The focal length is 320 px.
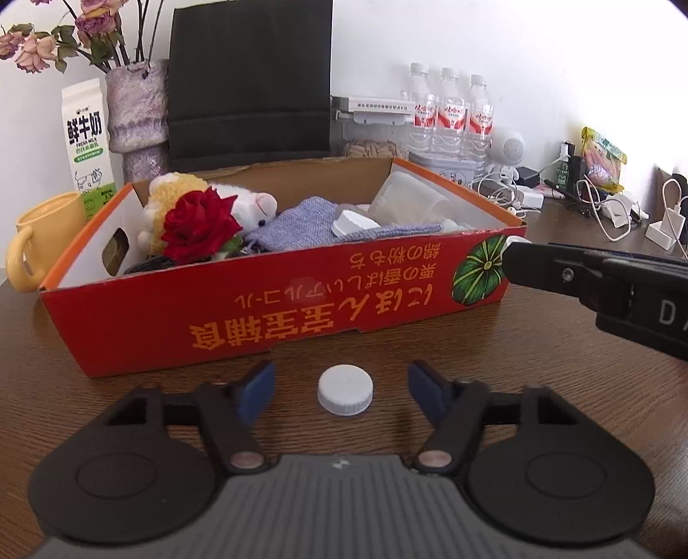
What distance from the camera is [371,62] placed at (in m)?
0.473

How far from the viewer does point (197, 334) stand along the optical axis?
166 mm

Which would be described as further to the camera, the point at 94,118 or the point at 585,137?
the point at 585,137

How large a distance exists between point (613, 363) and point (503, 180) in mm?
497

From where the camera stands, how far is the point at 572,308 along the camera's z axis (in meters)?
0.246

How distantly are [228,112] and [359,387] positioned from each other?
0.437 metres

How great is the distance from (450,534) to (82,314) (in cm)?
18.5

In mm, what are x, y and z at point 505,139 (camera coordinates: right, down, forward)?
(315, -287, 516)

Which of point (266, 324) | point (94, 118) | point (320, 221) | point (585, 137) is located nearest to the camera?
point (266, 324)

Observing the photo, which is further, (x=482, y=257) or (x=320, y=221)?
(x=320, y=221)

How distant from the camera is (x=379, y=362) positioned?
0.191 meters

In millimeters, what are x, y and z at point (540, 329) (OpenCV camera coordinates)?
(157, 33, 218)

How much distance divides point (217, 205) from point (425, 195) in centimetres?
17.7

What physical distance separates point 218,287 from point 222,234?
0.180 feet

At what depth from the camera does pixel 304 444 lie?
0.142 meters

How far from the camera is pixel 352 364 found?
0.620ft

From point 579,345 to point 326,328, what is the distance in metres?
0.200

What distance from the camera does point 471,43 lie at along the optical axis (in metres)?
0.456

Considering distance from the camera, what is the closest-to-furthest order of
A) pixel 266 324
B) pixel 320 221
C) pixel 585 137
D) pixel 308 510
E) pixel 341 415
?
pixel 308 510 < pixel 341 415 < pixel 266 324 < pixel 320 221 < pixel 585 137

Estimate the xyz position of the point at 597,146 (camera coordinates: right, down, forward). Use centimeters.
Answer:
(63.7, -35.1, 55.1)

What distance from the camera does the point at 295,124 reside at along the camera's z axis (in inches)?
16.90

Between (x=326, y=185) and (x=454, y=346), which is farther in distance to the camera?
(x=326, y=185)

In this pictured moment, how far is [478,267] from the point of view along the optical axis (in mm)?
212
